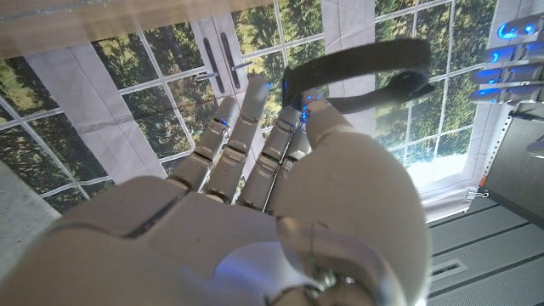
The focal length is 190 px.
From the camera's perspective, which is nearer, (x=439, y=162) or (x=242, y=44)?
(x=242, y=44)

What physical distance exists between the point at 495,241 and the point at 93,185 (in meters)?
2.41

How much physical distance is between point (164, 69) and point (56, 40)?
0.588 ft

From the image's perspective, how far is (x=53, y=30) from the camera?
0.29m

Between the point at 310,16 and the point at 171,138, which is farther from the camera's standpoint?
the point at 171,138

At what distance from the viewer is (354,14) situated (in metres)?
0.50

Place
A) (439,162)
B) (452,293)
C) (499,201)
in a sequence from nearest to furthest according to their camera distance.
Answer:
(439,162)
(452,293)
(499,201)

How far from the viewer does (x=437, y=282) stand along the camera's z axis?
1275 mm

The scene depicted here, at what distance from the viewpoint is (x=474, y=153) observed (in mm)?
754

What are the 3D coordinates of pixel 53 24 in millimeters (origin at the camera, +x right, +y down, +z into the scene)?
(-308, -174, 264)

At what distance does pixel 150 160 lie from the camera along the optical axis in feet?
1.90

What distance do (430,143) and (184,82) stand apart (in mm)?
849

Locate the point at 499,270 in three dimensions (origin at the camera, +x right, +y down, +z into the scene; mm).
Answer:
(1504, 688, 1281)

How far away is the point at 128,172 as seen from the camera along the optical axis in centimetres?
58.4

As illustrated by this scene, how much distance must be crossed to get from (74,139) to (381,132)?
92.6cm

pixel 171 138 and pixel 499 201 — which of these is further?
pixel 499 201

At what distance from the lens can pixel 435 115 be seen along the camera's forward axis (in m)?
0.66

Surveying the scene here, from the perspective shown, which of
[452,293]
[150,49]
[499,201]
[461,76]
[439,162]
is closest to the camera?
[150,49]

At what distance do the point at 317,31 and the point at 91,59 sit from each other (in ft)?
1.82

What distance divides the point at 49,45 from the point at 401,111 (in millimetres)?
909

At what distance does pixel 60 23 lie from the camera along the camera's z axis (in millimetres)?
268

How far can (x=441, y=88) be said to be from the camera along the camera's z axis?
2.048ft

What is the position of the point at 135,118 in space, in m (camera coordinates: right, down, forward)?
(-0.382, -0.105, 0.521)
